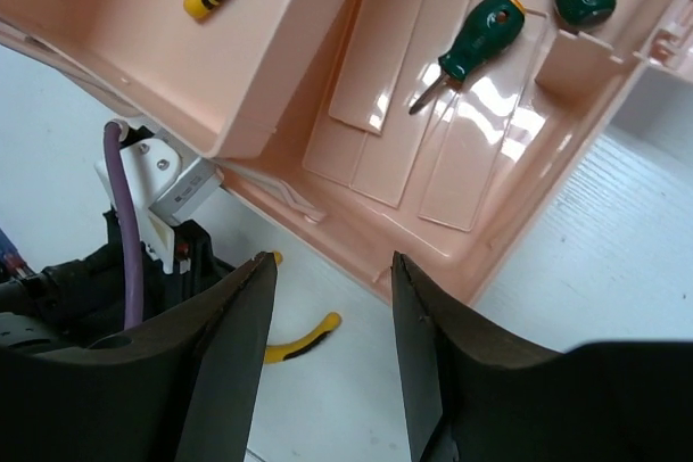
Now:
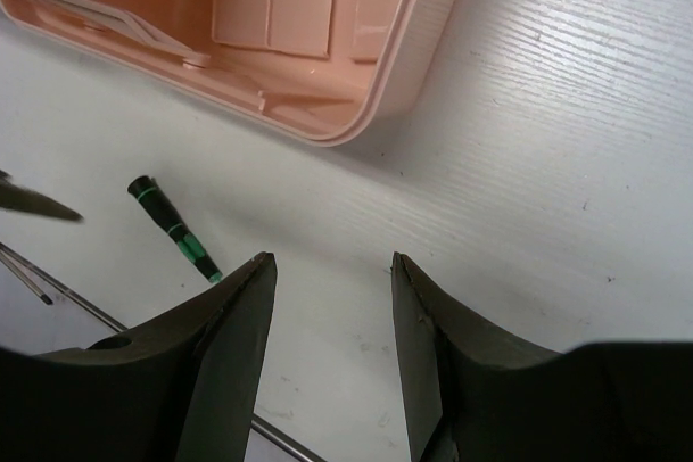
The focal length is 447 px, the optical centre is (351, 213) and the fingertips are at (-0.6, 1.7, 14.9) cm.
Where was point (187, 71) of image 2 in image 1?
[308, 224]
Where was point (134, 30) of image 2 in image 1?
[284, 194]
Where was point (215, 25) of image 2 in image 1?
[308, 154]
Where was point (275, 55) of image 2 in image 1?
[354, 193]
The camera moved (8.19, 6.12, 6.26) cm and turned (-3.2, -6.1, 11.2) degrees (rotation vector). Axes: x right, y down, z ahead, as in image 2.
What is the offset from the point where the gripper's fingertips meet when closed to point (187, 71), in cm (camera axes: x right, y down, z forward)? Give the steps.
Same point in image 1: (308, 224)
Lens distortion: small
Without the rotation = (308, 224) rotated by (3.2, 6.1, -11.2) degrees = (356, 203)
Parallax in x = 356 - 187 = 169 px
Pixels from centre = 356 - 351 = 5 px
Depth = (focal length * move right - pixels from centre * move ahead) / parallax = (447 * 8.19 - 5 * 6.26) / 169 = (3660.93 - 31.3) / 169 = 3629.63 / 169 = 21.5 cm
Right of the camera = (x - centre x) * depth / focal length = (187 - 351) * 21.5 / 447 = -7.9 cm
Down from the camera = (y - centre y) * depth / focal length = (71 - 213) * 21.5 / 447 = -6.8 cm
Offset = (right, down, depth) - fingertips = (-7.9, -6.8, 21.5) - (-0.6, 1.7, 14.9) = (-7.3, -8.5, 6.6) cm
Between the fingers? no
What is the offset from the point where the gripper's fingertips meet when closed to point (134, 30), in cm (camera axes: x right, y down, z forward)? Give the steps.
Same point in image 1: (284, 194)
Lens distortion: small
Without the rotation = (284, 194) rotated by (3.2, 6.1, -11.2) degrees = (327, 178)
Parallax in x = 327 - 134 = 193 px
Pixels from centre = 327 - 351 = -24 px
Depth = (focal length * move right - pixels from centre * move ahead) / parallax = (447 * 8.19 - (-24) * 6.26) / 193 = (3660.93 - (-150.24)) / 193 = 3811.17 / 193 = 19.7 cm
Right of the camera ~ -9.7 cm
Down from the camera ~ -8.2 cm
Offset = (right, down, depth) - fingertips = (-9.7, -8.2, 19.7) - (-0.6, 1.7, 14.9) = (-9.1, -9.9, 4.8) cm
Between the fingers? no
